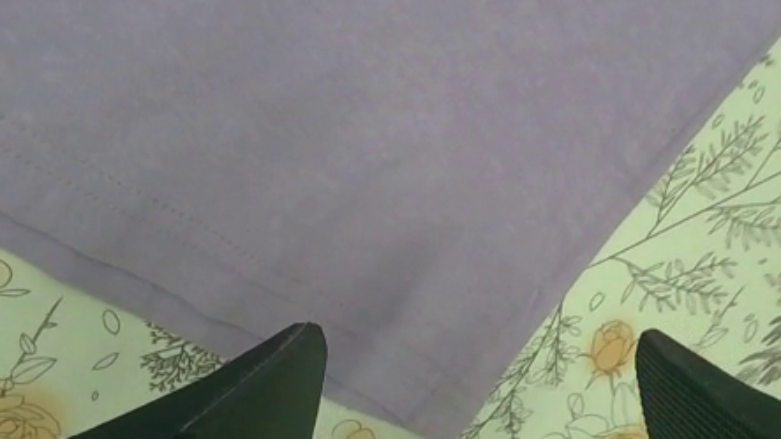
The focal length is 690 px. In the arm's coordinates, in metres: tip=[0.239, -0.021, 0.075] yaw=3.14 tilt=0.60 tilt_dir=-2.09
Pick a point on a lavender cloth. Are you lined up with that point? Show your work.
Lavender cloth: at (348, 80)
Going straight down, the gripper lands at: (408, 245)
Offset right in the image ≈ -0.015 m
Offset up in the image ≈ 0.049 m
Image right, in the arm's axes = (cos(yaw), sin(yaw)) = (cos(3.14), sin(3.14)) = (-1.000, 0.002)
Image up, in the arm's axes = (-sin(yaw), cos(yaw)) = (-0.002, -1.000)
Move = offset right × image right + offset up × image up = -0.015 × (-1.000, 0.002) + 0.049 × (-0.002, -1.000) = (0.015, -0.049) m
Target = tip + move = (0.239, -0.021) + (0.015, -0.049) = (0.254, -0.070) m
Length of the move = √(0.015² + (-0.049)²) = 0.051 m
Lined up (within 0.02 m)? 0.051 ≥ 0.02, so no
